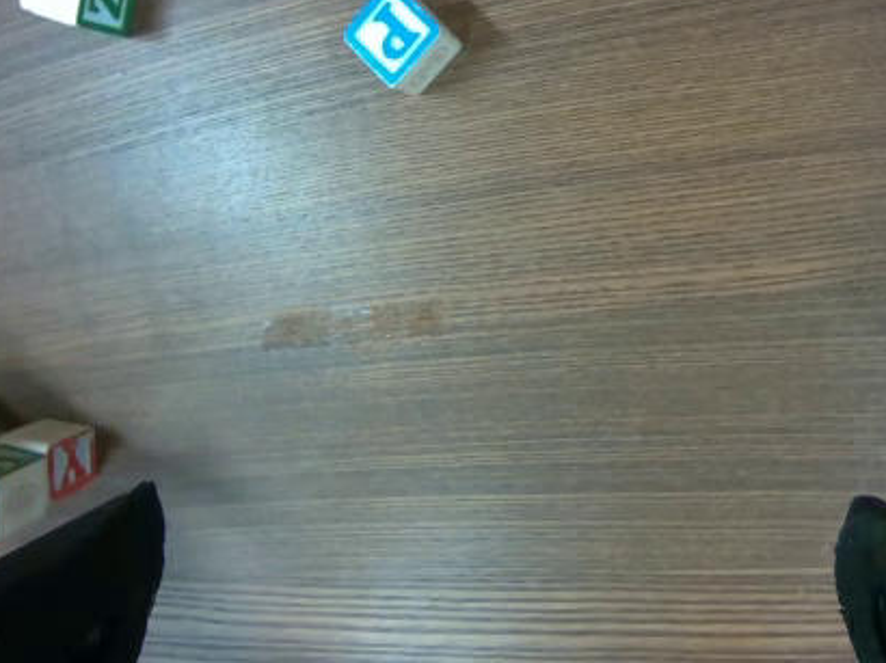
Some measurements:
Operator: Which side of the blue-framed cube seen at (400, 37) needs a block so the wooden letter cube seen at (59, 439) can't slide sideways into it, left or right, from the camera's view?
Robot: left
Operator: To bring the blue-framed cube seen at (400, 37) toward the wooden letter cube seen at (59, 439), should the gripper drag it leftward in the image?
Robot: yes
